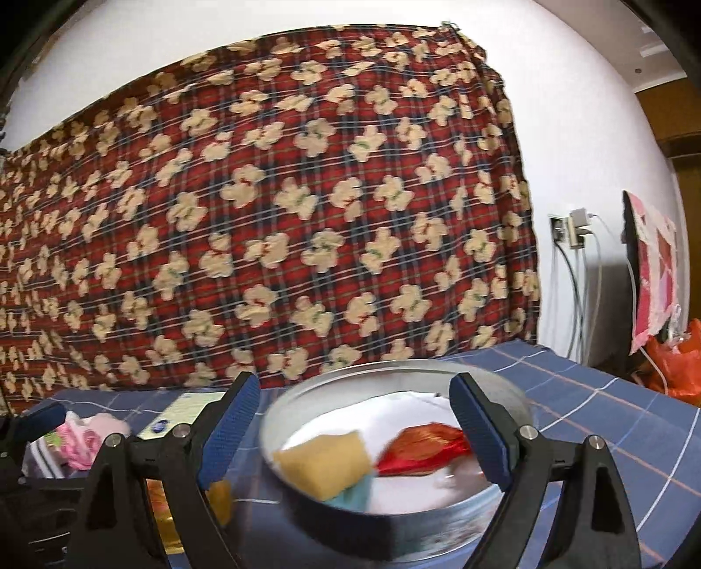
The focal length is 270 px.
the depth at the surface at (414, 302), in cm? Its depth is about 50.8 centimetres.
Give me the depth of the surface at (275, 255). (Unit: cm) I'd estimate 44.1 centimetres.
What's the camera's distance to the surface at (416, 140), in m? It's roughly 0.479 metres from the lens.
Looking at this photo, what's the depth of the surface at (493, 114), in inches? Estimated at 18.5 inches.
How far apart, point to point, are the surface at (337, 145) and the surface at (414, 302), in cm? I'd say 33.4 centimetres.
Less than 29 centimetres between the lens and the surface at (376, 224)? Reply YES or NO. NO
